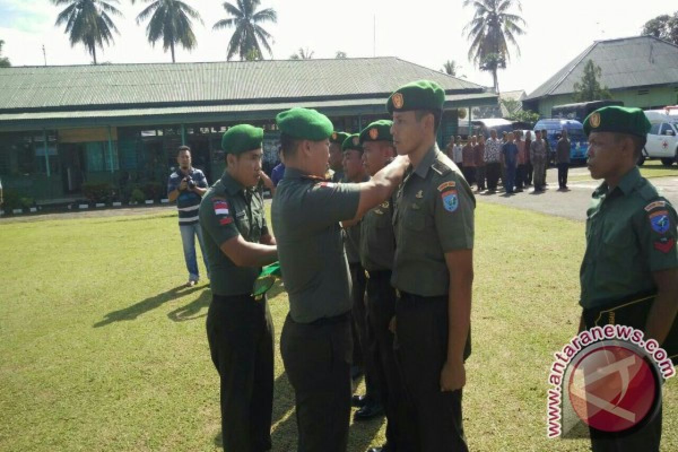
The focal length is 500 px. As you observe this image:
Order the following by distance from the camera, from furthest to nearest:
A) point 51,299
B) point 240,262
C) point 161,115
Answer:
1. point 161,115
2. point 51,299
3. point 240,262

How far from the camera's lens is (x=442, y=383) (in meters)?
2.46

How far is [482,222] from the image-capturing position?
38.1ft

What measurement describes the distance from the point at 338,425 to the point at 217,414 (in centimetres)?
180

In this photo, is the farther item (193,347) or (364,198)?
(193,347)

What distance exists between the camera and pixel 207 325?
3.27 metres

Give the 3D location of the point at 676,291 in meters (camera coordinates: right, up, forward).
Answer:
(1.59, -0.31, 2.35)

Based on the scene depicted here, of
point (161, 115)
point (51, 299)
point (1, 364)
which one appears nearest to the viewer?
point (1, 364)

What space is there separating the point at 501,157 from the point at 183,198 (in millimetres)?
13121

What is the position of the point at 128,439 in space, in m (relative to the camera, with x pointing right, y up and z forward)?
(-1.55, -1.57, 3.66)

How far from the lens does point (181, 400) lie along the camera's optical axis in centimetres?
418

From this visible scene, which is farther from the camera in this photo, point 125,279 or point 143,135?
point 143,135

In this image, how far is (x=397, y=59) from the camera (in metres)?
29.6

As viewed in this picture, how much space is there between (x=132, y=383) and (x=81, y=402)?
0.44m

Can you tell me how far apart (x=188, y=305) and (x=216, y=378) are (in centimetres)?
245

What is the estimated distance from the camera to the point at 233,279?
10.5 feet

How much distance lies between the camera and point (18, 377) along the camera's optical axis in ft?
15.8

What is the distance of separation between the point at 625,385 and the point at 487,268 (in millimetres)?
5357

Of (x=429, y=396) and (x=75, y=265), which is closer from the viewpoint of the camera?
(x=429, y=396)

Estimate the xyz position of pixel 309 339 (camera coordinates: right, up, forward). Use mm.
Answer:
(-151, -576, 2533)

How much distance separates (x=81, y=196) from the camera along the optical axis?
23.5 metres

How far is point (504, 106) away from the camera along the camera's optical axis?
61562mm

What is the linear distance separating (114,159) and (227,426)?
2337 cm
